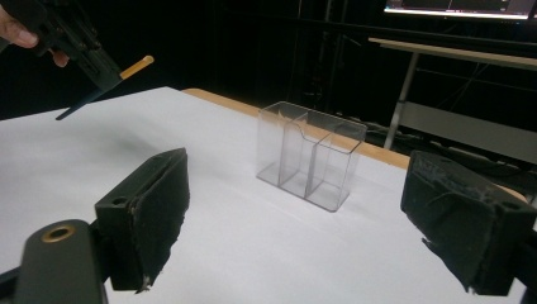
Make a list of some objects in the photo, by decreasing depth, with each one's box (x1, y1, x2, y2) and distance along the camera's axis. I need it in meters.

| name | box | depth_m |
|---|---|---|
| clear plastic organizer | [257, 101, 367, 212] | 0.327 |
| wooden table | [0, 87, 524, 304] | 0.300 |

